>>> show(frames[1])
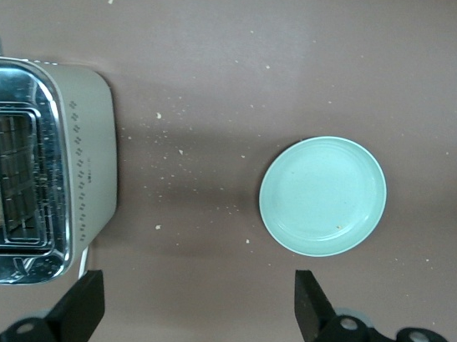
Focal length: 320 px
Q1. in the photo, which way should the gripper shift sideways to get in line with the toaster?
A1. left

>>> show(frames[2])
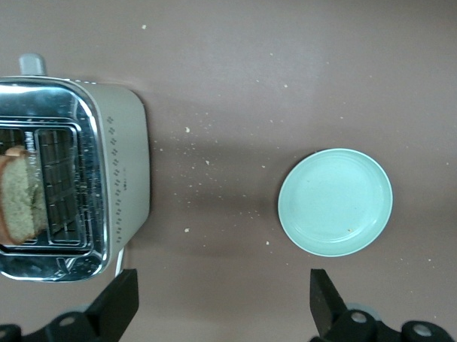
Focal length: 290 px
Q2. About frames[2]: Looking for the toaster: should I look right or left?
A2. left

